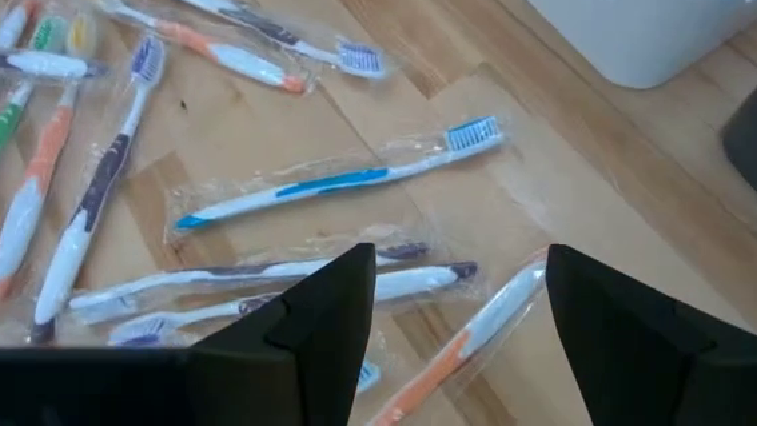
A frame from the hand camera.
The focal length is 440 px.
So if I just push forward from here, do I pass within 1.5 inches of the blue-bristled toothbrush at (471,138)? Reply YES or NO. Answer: YES
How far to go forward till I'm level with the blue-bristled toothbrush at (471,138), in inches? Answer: roughly 5 inches
